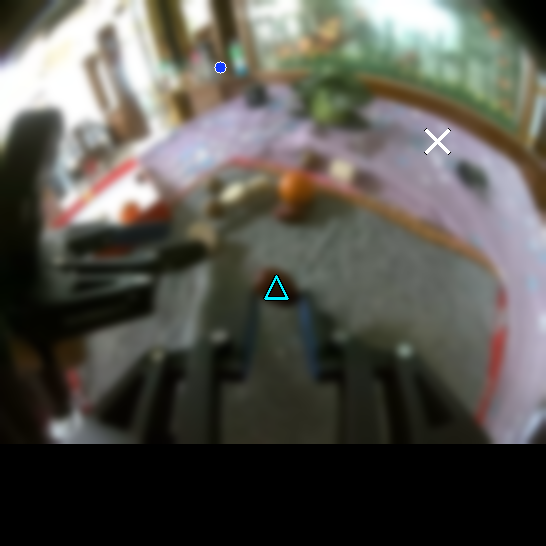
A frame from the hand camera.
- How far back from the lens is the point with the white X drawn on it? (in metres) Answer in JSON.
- {"estimate_m": 0.298}
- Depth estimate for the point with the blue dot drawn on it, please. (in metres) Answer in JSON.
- {"estimate_m": 1.237}
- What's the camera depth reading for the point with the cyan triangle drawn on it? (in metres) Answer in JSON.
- {"estimate_m": 0.114}
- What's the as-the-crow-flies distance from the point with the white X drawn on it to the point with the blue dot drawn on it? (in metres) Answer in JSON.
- {"estimate_m": 1.741}
